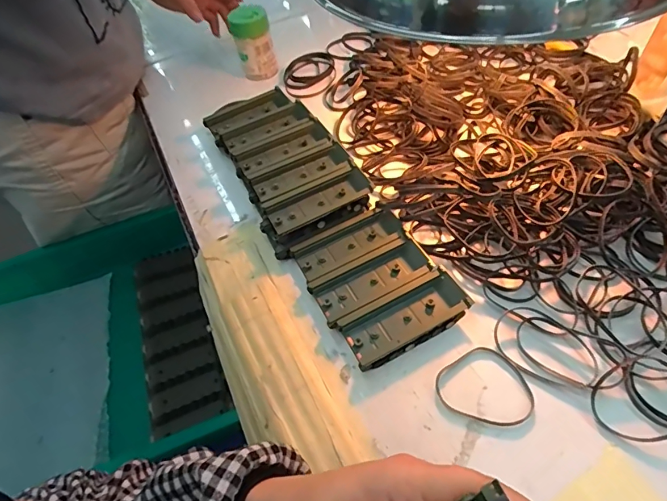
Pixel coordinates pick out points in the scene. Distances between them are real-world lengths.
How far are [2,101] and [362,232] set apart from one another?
424 millimetres

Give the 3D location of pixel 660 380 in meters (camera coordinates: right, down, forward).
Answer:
(0.226, 0.090, 0.297)

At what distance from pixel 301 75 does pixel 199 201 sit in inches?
9.16

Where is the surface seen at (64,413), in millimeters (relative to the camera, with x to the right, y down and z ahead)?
(-343, 209, 576)

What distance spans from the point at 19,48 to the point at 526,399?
58.0cm

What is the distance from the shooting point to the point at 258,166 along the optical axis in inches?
17.51

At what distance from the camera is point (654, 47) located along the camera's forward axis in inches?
16.23

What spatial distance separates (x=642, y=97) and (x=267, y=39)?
0.43m

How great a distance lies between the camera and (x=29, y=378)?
1.993ft

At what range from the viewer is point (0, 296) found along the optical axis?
0.68 metres

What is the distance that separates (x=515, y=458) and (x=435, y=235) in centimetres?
19.0

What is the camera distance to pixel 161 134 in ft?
1.87

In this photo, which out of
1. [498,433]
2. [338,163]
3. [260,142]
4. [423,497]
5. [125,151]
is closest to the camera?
[423,497]

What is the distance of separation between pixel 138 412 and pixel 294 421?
0.34 meters

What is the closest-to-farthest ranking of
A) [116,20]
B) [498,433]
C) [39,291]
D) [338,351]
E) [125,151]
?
[498,433] < [338,351] < [116,20] < [125,151] < [39,291]

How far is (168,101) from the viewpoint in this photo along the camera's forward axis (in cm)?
61.4

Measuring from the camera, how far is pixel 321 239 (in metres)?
0.40

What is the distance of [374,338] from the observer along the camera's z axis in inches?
13.34

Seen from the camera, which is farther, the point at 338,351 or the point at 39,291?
the point at 39,291

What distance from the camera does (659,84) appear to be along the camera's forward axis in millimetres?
415

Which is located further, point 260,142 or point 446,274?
point 260,142

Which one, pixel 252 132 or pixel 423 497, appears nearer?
pixel 423 497

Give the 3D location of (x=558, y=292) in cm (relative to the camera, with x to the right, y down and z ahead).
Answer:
(18.0, 3.4, 34.6)
